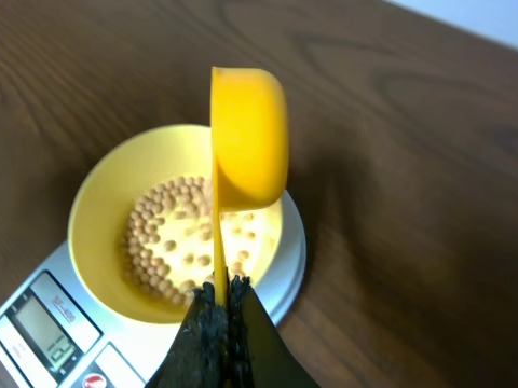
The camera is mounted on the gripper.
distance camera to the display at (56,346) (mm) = 230
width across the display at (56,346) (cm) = 1.9
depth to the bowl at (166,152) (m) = 0.226
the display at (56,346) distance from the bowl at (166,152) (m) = 0.147
